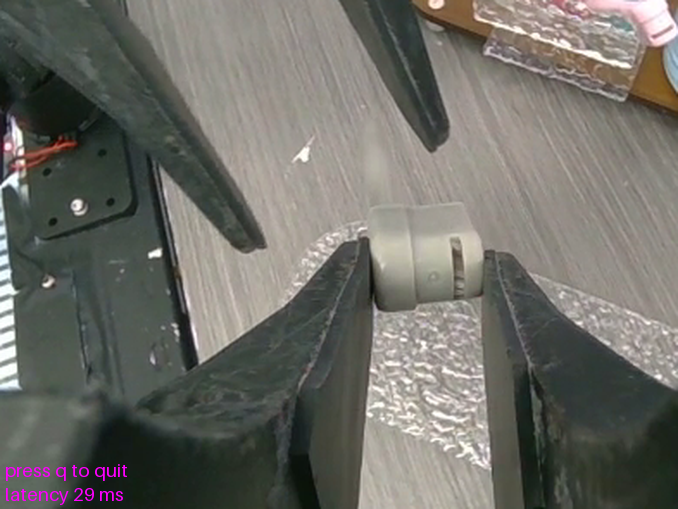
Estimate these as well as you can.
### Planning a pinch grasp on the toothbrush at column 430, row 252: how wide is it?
My estimate is 0.8 in.

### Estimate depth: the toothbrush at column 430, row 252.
The toothbrush at column 430, row 252 sits about 5.4 in away.

